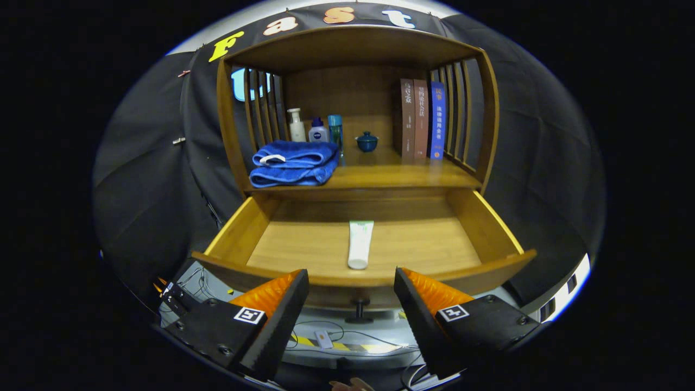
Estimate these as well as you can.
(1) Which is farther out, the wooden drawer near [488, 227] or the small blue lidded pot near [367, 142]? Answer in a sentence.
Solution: The small blue lidded pot lies farther out.
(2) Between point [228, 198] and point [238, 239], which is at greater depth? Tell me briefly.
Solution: Probably point [228, 198].
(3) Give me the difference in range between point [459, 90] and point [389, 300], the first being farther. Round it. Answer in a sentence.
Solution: Point [459, 90] is farther by 11 cm.
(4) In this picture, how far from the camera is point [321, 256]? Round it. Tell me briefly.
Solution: Somewhere near 34 cm.
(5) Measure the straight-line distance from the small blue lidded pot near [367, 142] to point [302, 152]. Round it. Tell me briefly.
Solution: Around 22 cm.
